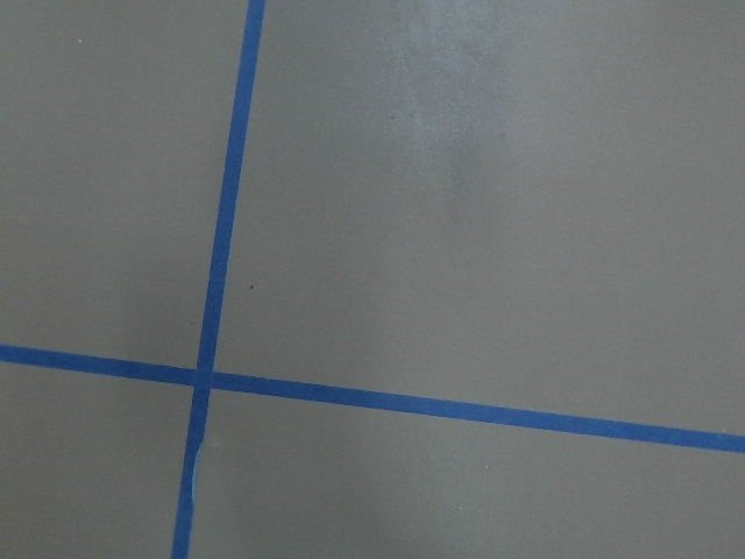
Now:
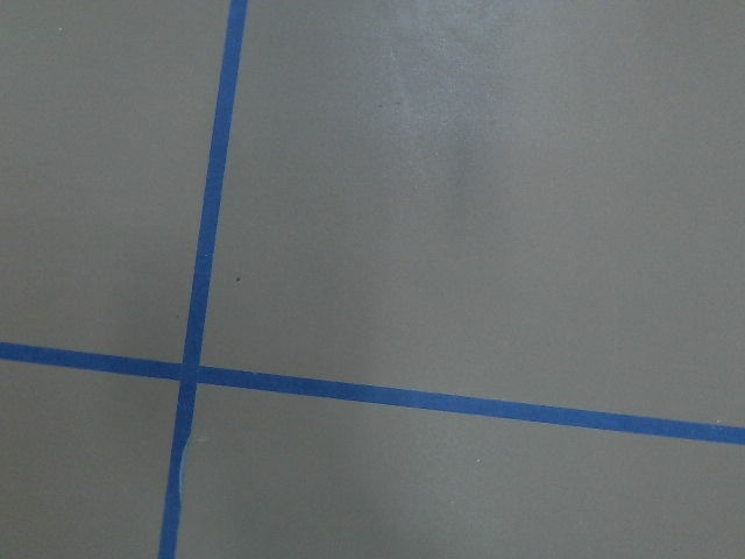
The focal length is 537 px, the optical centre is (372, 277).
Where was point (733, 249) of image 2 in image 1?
[739, 261]
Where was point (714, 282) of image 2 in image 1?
[720, 293]
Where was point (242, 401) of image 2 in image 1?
[255, 406]
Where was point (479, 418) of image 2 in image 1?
[487, 426]
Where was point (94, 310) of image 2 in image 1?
[110, 316]
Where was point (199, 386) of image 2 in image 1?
[213, 391]
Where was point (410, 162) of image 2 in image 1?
[421, 173]
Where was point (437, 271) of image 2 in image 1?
[447, 280]
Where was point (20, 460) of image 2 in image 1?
[35, 463]
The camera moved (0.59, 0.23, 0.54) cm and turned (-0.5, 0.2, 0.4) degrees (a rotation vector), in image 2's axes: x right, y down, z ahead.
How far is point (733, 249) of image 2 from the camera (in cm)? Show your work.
Match in image 1: (739, 261)
Lens distortion: small
Corrected for the turn = (739, 261) rotated by (0.5, -0.2, -0.4) degrees = (736, 254)
Disparity in y = 254 - 249 = 5 px, too small to triangulate
Depth by eye ≈ 32.5 cm
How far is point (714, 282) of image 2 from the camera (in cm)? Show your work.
Match in image 1: (720, 293)
Lens distortion: small
Corrected for the turn = (720, 293) rotated by (0.5, -0.2, -0.4) degrees = (717, 286)
Disparity in y = 286 - 282 = 4 px, too small to triangulate
Depth by eye ≈ 32.4 cm
